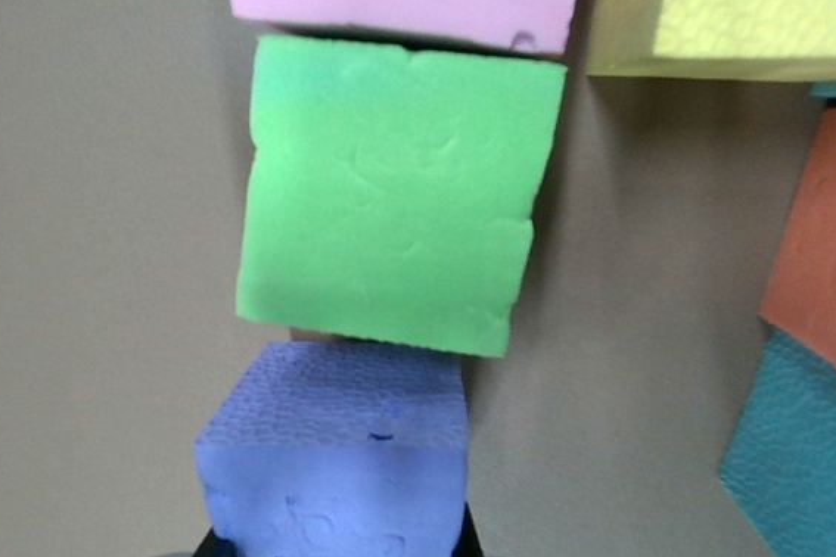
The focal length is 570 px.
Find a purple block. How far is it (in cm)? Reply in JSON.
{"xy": [335, 516], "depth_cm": 12.2}
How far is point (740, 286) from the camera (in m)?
0.17
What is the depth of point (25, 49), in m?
0.17
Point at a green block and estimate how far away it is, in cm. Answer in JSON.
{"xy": [395, 214], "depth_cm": 11.8}
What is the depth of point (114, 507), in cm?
22.9
